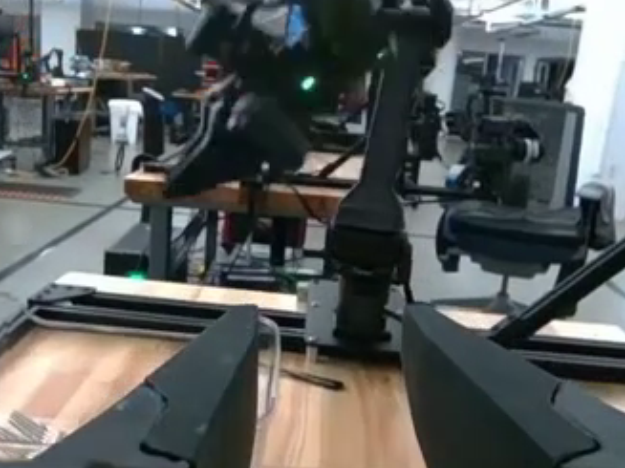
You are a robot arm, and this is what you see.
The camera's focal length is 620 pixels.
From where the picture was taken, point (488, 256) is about 2.8 meters away.
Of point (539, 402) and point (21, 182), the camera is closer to point (539, 402).
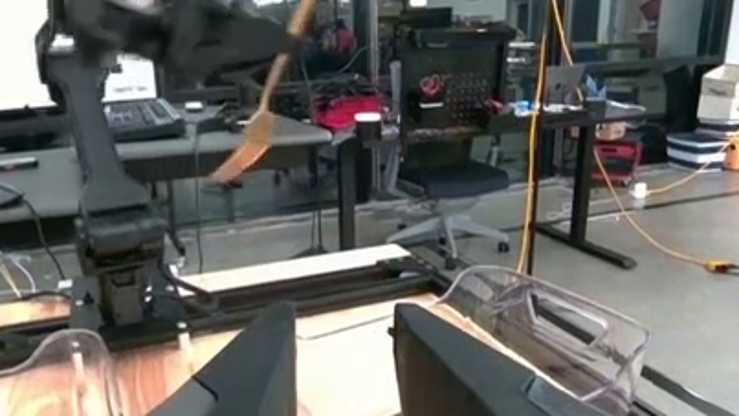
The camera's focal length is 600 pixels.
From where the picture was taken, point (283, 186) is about 3.8 meters away.
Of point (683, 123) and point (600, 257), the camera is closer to point (600, 257).
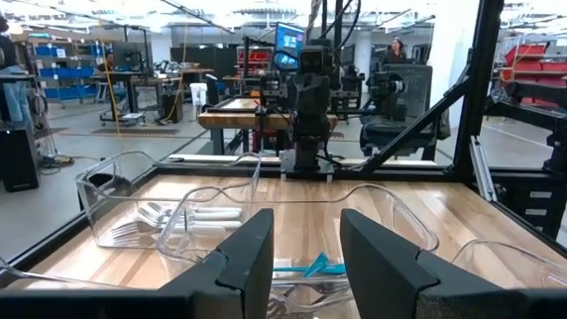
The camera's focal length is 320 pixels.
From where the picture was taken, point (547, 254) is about 0.5 meters away.
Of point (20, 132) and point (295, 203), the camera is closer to point (295, 203).
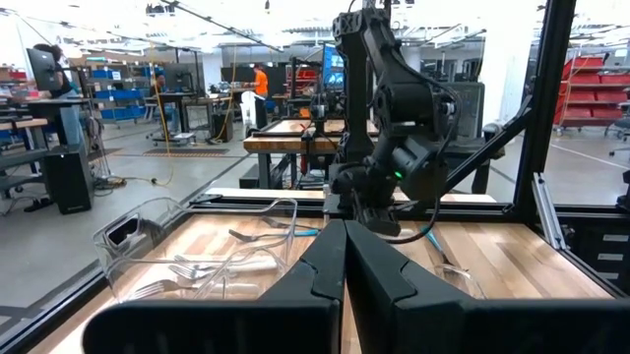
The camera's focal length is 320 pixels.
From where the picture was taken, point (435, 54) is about 4.6 meters away.
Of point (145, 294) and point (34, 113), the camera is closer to point (145, 294).
